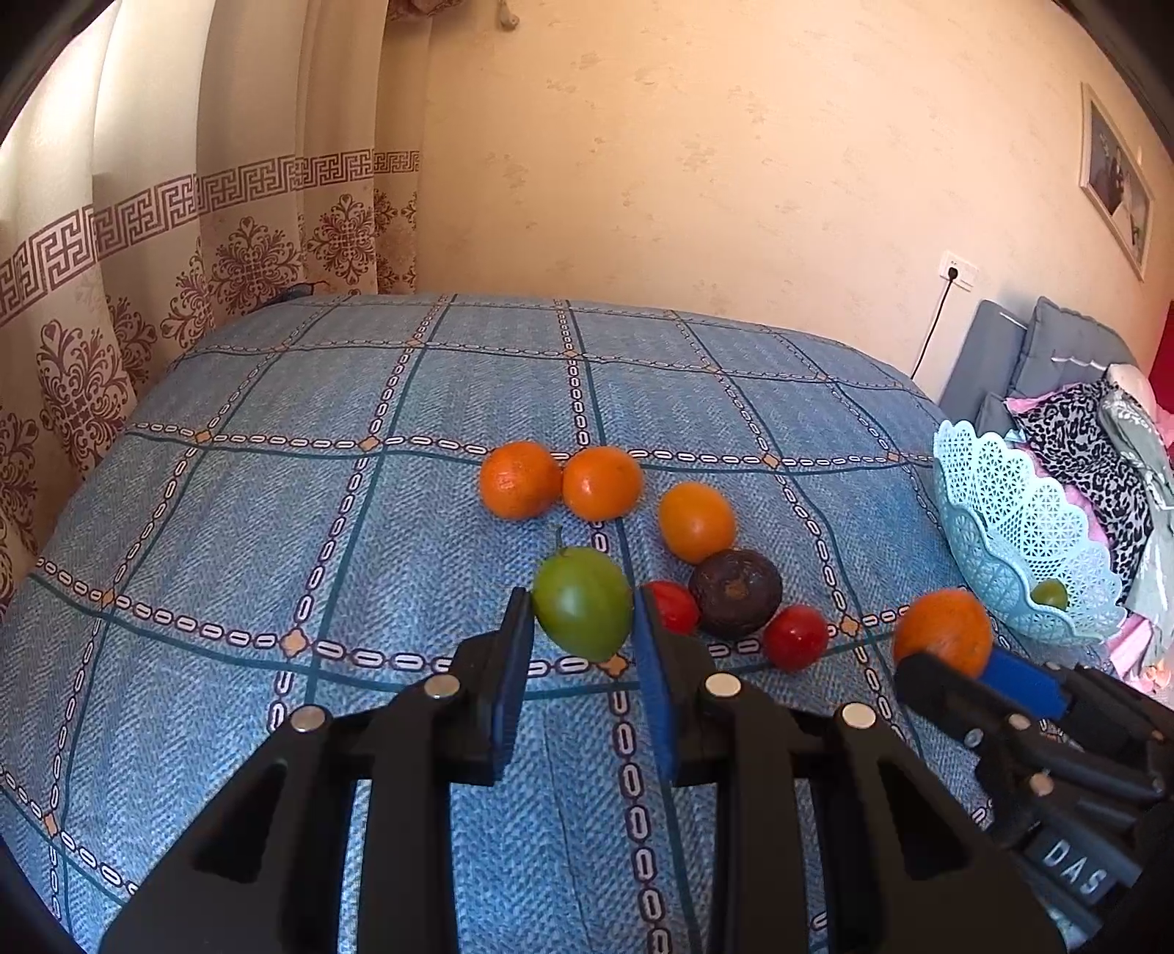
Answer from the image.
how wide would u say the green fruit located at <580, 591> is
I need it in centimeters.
2.8 centimeters
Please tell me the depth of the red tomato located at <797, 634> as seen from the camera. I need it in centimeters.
16.1 centimeters
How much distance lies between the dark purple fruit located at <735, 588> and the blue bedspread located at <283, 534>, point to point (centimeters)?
20.7 centimeters
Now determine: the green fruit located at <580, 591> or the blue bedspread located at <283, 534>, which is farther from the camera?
The blue bedspread
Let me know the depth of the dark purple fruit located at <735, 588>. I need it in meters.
0.176 meters
